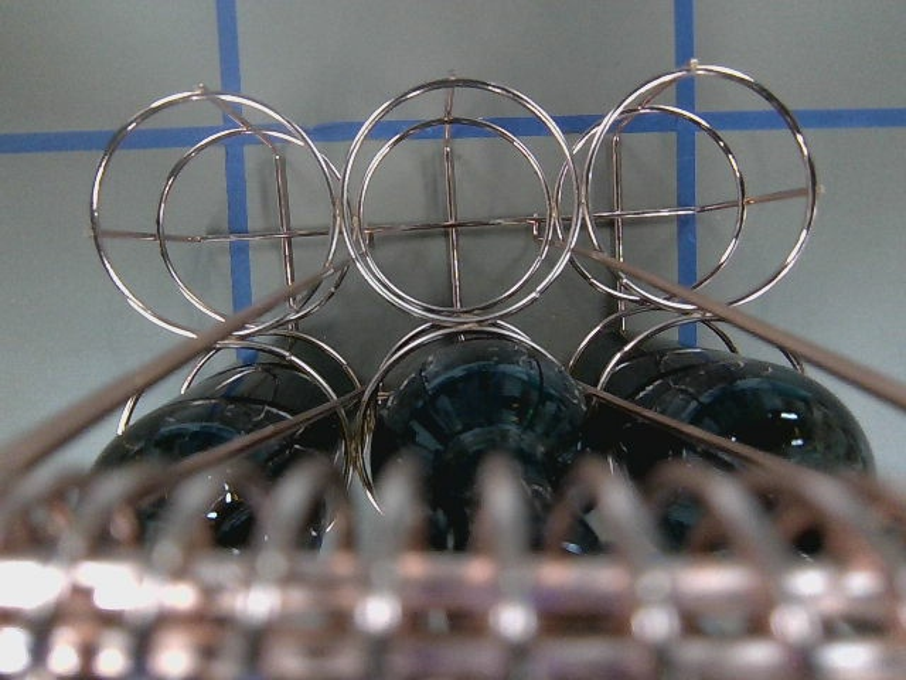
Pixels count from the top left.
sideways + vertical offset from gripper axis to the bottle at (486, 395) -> 3 millimeters left, then 40 millimeters up
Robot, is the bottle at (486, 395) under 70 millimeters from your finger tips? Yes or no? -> yes
